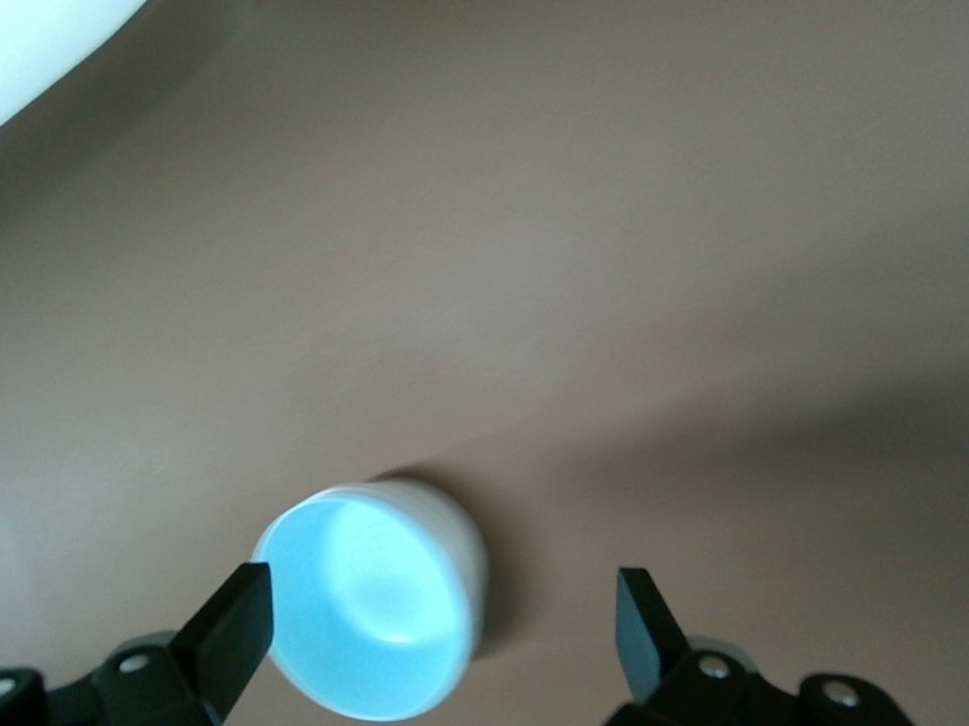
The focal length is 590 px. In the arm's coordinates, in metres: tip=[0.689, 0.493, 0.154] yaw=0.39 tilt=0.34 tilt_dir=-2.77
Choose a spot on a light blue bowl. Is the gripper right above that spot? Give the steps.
Light blue bowl: pixel (374, 563)
Going straight down, the gripper lands at: (562, 447)
Error right in the image: about -0.103 m
Error up in the image: about -0.068 m
Image right, in the arm's axes = (cos(yaw), sin(yaw)) = (cos(0.39), sin(0.39)) = (0.925, 0.380)
Image up, in the arm's axes = (-sin(yaw), cos(yaw)) = (-0.380, 0.925)
Move = error right * image right + error up * image up = -0.103 * (0.925, 0.380) + (-0.068) * (-0.380, 0.925) = (-0.069, -0.102) m
Goal = tip + move = (0.689, 0.493) + (-0.069, -0.102) = (0.620, 0.391) m
Distance to move = sqrt((-0.069)^2 + (-0.102)^2) = 0.123 m
Lined up (within 0.02 m)? 0.123 >= 0.02, so no
